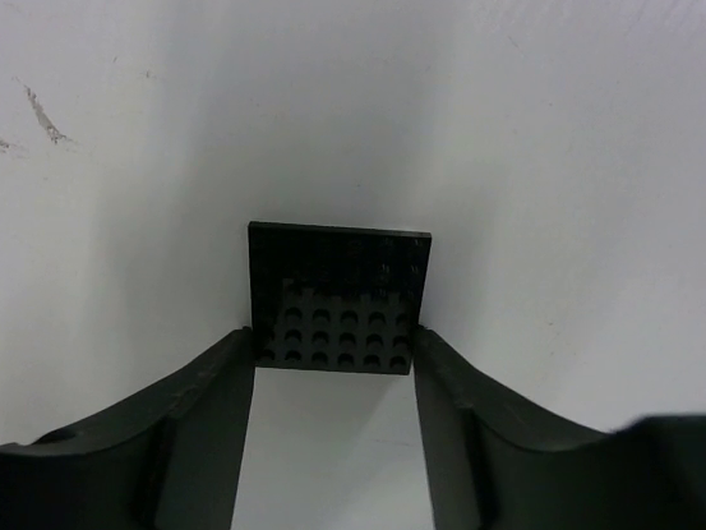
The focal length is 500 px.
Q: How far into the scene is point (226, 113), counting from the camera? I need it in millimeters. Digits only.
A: 116
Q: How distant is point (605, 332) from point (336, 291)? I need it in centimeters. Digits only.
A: 8.1
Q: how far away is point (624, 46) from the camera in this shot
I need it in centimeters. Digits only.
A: 10.7
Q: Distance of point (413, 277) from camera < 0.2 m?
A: Yes.
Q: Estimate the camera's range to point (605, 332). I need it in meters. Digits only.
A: 0.146
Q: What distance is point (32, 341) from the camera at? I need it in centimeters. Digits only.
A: 15.2
